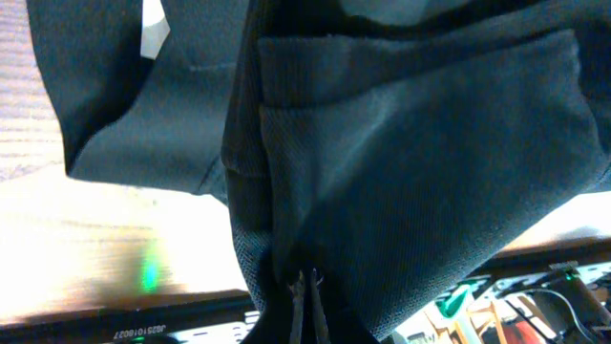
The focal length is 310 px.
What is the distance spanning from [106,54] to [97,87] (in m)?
0.02

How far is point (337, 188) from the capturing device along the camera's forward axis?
0.12 m

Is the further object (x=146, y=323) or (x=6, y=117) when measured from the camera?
(x=146, y=323)

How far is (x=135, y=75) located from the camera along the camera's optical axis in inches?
5.74

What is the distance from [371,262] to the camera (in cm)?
11.8

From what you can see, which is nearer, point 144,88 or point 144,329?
point 144,88

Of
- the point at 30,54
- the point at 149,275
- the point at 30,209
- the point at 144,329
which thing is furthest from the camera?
the point at 144,329

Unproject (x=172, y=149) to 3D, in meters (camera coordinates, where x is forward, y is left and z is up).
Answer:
(0.170, 0.074, 0.013)

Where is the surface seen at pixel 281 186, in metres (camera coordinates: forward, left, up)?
(0.104, 0.009, -0.005)

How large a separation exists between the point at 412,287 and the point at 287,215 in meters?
0.06

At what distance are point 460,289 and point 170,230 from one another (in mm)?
347

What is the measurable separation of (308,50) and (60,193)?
0.593 feet

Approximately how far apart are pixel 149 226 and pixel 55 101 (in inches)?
4.27

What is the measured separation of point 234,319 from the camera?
1.022ft

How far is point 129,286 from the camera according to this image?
0.28m

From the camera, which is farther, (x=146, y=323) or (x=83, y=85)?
(x=146, y=323)

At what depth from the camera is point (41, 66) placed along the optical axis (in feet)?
0.44

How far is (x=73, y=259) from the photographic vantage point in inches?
9.23

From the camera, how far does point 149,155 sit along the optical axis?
168 millimetres

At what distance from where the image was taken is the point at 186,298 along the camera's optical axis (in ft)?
1.02

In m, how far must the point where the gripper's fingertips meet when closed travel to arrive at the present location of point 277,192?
0.03

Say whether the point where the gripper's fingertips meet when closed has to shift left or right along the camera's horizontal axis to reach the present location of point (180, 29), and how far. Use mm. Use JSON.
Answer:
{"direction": "left", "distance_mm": 55}

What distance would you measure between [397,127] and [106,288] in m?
0.28

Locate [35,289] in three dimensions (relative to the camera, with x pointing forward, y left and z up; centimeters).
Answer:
(25.1, 22.2, -9.5)

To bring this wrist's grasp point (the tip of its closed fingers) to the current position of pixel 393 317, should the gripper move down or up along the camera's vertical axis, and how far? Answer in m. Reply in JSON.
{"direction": "down", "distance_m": 0.018}

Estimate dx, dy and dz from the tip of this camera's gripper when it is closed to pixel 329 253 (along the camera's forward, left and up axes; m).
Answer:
(0.018, -0.009, 0.004)

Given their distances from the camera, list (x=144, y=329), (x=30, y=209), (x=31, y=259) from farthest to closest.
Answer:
(x=144, y=329)
(x=31, y=259)
(x=30, y=209)
